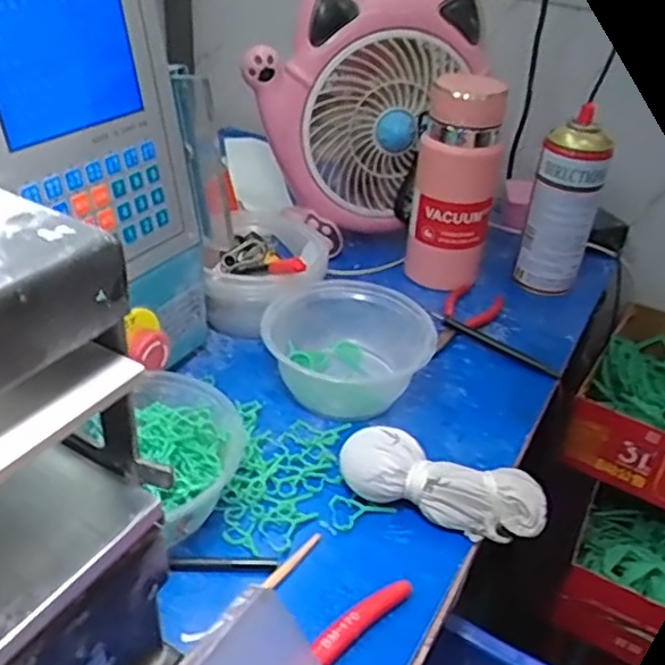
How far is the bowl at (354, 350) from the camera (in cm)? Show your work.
Opposite edges: (260, 338), (437, 338)
Real size ≈ 14.4 cm
Size in pixels = 437 - 260 = 177 px
Focal length ≈ 690 px
Depth = focal length × real size / size in pixels = 690 × 14.4 / 177 = 56.1 cm
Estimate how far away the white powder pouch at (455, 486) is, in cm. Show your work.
Opposite edges: (339, 453), (546, 522)
Real size ≈ 14.6 cm
Size in pixels = √((546 - 339)² + (522 - 453)²) = 218 px
Depth = focal length × real size / size in pixels = 690 × 14.6 / 218 = 46.2 cm
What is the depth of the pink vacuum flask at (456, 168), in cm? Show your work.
Opposite edges: (471, 73), (442, 291)
Real size ≈ 21.7 cm
Size in pixels = √((471 - 442)² + (291 - 73)²) = 220 px
Depth = focal length × real size / size in pixels = 690 × 21.7 / 220 = 68.1 cm
